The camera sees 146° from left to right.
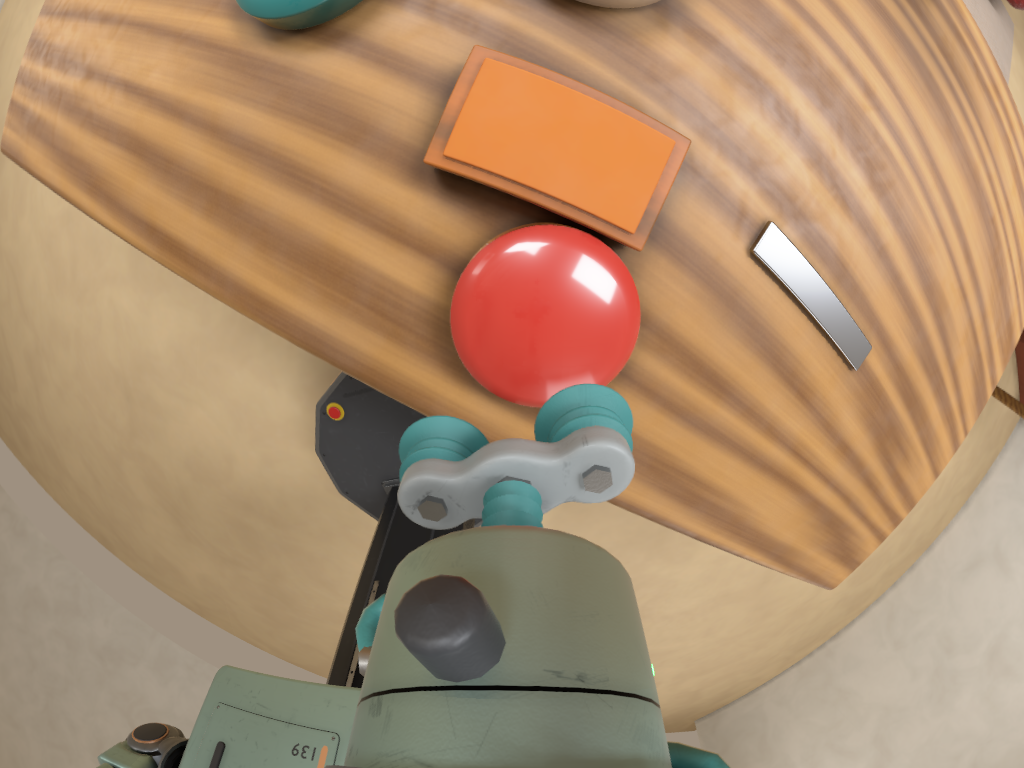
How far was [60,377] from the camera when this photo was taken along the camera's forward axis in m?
1.14

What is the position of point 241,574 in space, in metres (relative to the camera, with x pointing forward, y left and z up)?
(1.656, 1.463, -1.031)

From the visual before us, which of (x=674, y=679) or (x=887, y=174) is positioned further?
(x=674, y=679)

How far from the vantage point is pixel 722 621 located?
183.1 cm

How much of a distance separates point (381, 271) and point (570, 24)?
0.696ft

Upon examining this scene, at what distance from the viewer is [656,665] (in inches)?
80.58

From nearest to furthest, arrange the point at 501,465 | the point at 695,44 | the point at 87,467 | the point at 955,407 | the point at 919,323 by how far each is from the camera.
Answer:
the point at 501,465, the point at 695,44, the point at 919,323, the point at 955,407, the point at 87,467

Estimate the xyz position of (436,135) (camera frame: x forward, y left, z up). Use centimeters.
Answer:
(19.4, 4.3, 14.0)

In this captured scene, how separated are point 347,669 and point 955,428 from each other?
1037 millimetres

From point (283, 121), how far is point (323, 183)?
0.06 metres

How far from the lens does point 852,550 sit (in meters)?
0.42

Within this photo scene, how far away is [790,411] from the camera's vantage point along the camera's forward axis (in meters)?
0.31

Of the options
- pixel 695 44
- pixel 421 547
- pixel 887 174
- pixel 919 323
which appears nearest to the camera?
pixel 421 547

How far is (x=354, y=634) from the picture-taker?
1.921 ft

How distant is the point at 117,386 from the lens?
3.813ft

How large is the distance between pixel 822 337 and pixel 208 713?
78.3cm

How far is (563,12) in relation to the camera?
17.8cm

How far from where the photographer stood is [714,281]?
0.846 feet

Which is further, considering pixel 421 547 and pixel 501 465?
pixel 501 465

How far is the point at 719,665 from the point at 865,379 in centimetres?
302.8

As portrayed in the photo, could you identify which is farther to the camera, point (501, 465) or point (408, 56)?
point (408, 56)

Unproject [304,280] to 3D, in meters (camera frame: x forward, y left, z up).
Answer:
(0.257, 0.150, 0.075)

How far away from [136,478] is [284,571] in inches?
37.82
